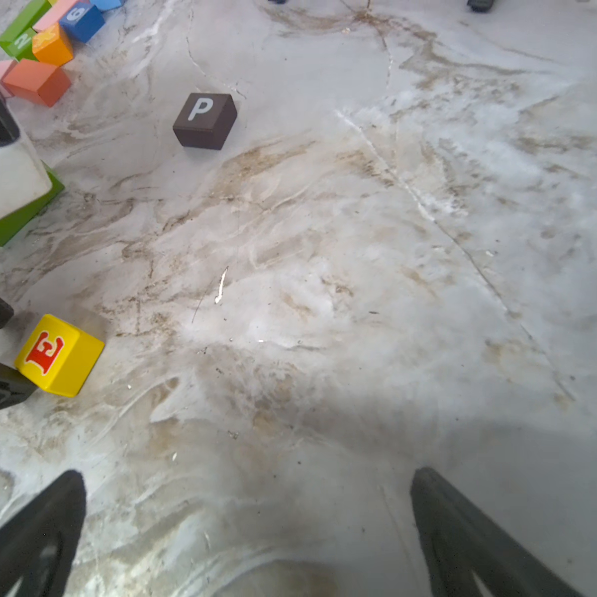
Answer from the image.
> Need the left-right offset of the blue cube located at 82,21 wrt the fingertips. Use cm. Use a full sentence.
The off-center distance of the blue cube located at 82,21 from the gripper centerline is 16 centimeters left.
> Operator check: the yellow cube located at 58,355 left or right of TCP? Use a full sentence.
To reach the yellow cube located at 58,355, the hand has to go left.
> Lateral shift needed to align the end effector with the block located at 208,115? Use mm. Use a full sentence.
The lateral shift required before the jaws line up with the block located at 208,115 is 27 millimeters left.
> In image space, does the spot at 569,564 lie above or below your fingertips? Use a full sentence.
The spot at 569,564 appears below the fingertips in the shot.
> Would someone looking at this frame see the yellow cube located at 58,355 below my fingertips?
No.
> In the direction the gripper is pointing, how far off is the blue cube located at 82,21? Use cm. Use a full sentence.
Projected onto the approach axis, the distance from the fingertips to the blue cube located at 82,21 comes to 32 centimeters.
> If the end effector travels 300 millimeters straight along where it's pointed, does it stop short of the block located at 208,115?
No
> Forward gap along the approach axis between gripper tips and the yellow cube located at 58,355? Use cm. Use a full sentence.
Moving straight along its axis, the tool tip reaches the level of the yellow cube located at 58,355 after 7 centimeters.
